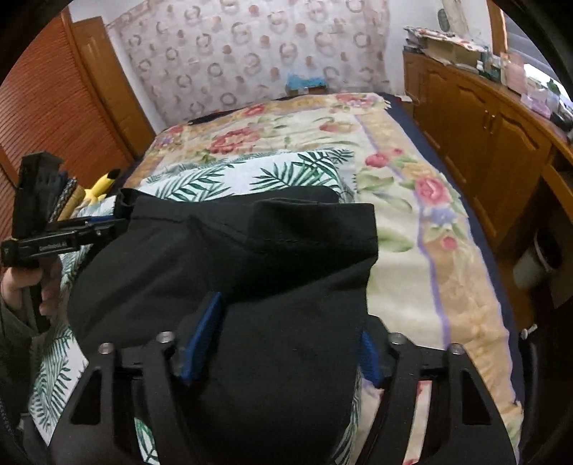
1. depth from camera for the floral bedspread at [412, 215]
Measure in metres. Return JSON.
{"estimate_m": 0.453}
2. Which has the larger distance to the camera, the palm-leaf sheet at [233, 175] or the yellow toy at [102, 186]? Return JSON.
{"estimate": "yellow toy"}
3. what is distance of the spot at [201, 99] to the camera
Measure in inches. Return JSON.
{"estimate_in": 65.1}
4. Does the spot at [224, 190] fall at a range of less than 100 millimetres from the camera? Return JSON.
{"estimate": false}
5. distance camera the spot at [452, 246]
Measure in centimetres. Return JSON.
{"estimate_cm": 37.7}
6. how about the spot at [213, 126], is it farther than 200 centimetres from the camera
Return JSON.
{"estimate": false}
